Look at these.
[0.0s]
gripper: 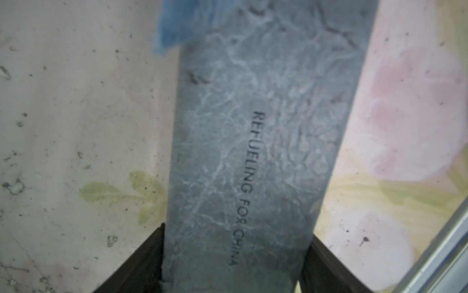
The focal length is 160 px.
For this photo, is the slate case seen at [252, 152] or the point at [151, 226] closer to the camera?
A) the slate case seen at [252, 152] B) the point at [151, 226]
A

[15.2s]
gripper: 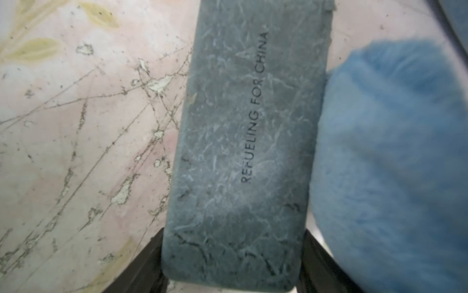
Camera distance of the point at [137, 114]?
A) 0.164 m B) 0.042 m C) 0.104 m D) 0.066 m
C

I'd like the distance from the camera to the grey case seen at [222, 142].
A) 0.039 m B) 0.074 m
B

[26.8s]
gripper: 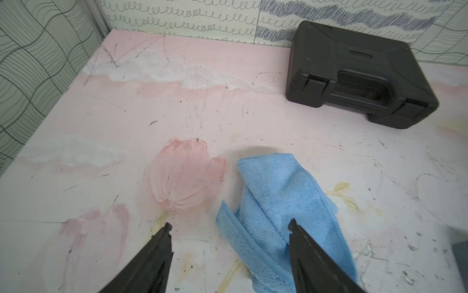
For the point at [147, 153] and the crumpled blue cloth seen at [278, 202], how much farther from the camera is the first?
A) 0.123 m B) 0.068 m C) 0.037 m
B

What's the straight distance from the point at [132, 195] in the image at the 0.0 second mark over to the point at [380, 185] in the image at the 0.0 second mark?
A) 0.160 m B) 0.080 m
A

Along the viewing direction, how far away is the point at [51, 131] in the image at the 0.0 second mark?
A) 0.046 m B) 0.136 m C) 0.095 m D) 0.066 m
C

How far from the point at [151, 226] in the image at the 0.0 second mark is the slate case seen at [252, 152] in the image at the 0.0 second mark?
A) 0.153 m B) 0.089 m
B

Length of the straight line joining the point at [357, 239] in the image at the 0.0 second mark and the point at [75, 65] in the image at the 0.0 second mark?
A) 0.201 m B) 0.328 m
A

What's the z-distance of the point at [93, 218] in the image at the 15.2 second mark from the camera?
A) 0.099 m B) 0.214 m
A

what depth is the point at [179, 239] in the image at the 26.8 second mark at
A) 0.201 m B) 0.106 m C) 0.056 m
A

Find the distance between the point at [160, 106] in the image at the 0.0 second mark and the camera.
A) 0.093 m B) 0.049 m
A

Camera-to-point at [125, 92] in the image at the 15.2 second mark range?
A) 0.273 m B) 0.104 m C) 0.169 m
B

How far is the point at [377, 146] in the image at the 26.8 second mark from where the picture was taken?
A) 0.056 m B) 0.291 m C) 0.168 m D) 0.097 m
B

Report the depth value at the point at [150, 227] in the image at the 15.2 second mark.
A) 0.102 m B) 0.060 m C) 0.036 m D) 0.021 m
A

